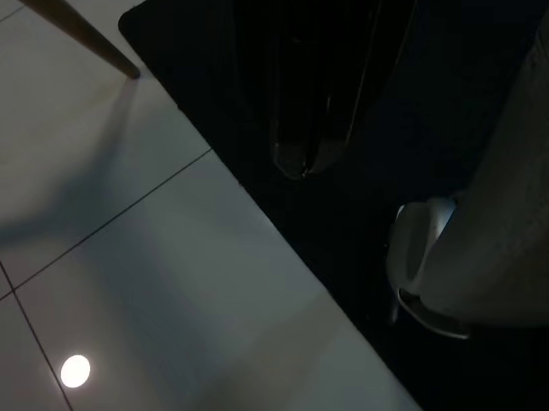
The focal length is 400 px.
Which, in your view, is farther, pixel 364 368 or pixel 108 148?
pixel 108 148

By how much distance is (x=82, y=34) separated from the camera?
61.1 centimetres

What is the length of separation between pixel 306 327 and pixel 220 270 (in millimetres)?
168

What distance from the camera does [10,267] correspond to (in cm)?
71.4

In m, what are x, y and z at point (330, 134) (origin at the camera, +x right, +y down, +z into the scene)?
(0.011, -0.014, 0.081)

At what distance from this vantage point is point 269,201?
2.232ft

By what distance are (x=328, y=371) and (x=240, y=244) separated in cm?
24.4

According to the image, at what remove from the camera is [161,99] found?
77.1 centimetres

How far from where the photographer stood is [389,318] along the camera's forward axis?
59.5 centimetres

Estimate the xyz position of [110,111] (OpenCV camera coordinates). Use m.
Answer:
(-0.322, -0.185, 0.779)

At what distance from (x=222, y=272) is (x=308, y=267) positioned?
142 mm

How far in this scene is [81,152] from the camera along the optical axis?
0.770 meters

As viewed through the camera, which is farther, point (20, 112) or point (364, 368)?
point (20, 112)

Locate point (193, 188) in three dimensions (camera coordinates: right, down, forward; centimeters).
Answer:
(-14.7, -3.1, 72.4)

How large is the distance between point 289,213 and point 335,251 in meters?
0.100

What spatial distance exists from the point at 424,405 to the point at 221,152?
20.42 inches

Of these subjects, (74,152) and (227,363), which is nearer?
(227,363)

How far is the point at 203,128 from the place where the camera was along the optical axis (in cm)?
74.1

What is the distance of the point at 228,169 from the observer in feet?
2.330

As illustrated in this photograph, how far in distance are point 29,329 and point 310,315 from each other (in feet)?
1.584

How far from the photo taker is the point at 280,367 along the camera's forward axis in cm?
59.7
